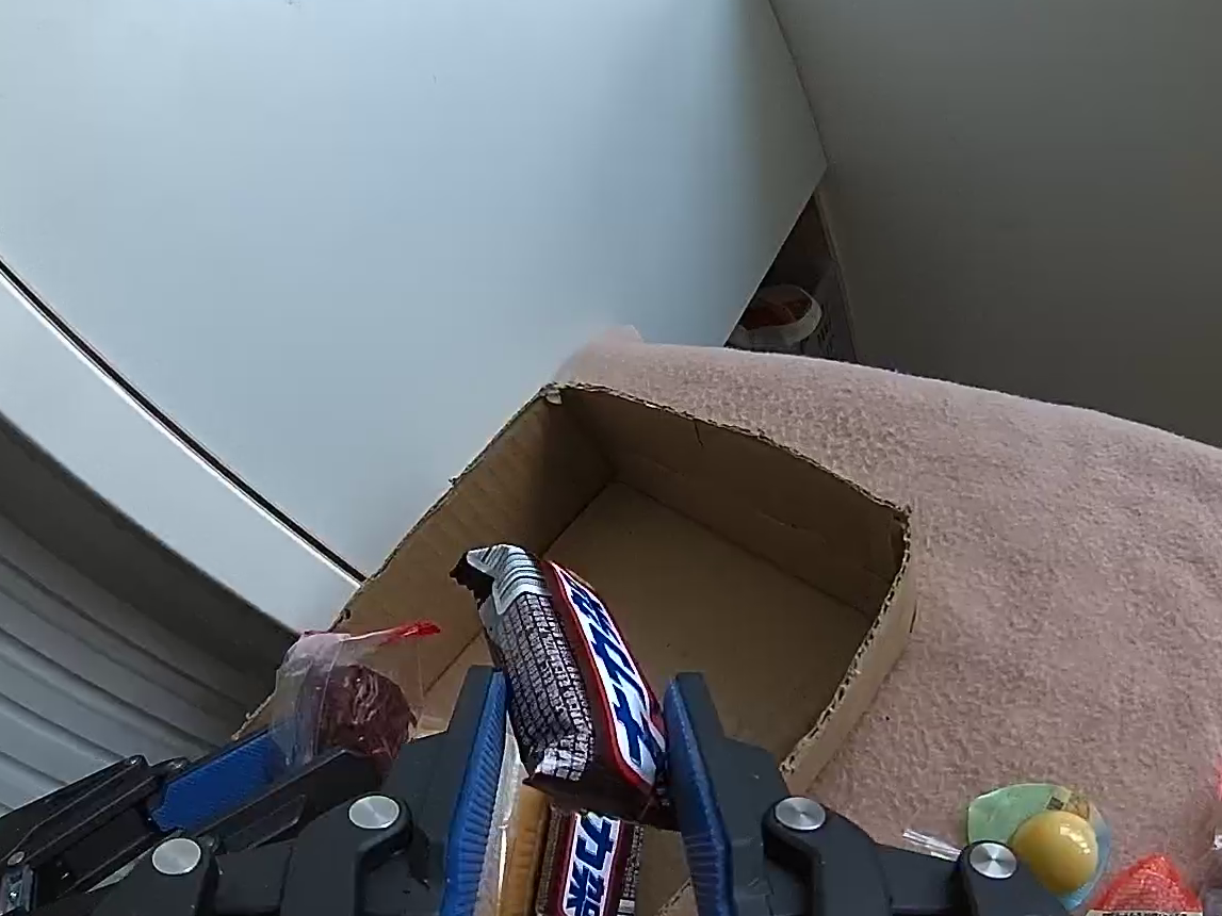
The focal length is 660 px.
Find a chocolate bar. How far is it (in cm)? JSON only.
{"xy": [580, 702], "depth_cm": 10.7}
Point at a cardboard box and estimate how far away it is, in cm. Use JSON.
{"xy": [745, 567], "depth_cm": 24.8}
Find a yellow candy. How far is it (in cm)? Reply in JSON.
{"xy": [1059, 846], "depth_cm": 12.9}
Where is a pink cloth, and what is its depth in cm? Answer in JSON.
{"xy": [1112, 654], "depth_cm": 16.0}
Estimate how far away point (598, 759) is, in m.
0.098
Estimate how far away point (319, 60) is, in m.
0.229
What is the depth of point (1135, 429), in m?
0.191
